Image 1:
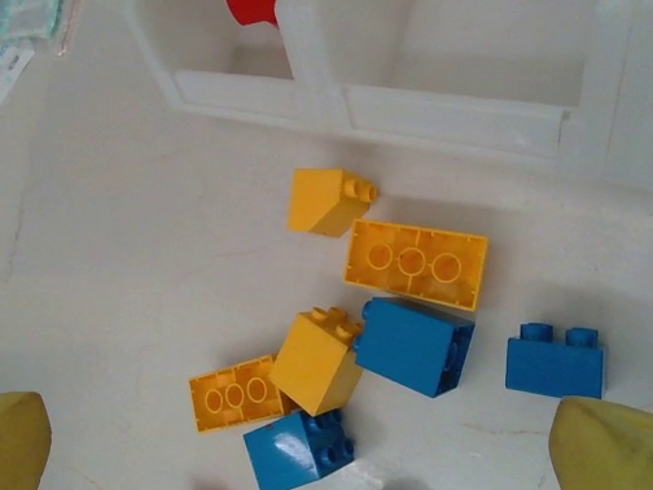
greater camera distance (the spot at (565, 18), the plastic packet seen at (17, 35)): plastic packet seen at (17, 35)
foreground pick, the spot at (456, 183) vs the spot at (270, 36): spot at (456, 183)
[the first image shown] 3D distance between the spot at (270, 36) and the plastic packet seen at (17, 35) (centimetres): 32.8
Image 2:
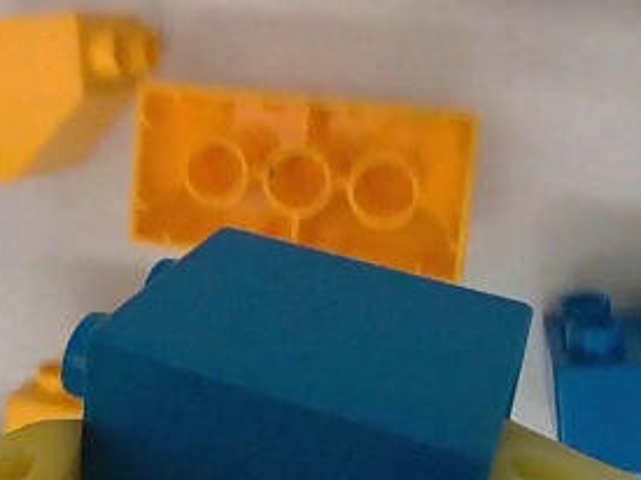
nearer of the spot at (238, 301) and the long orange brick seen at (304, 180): spot at (238, 301)
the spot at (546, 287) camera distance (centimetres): 18.8
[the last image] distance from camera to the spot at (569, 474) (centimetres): 8.5
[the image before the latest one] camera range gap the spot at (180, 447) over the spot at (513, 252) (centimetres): 9.3
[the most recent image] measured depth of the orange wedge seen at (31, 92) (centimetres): 16.6
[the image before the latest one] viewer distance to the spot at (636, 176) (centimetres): 18.0
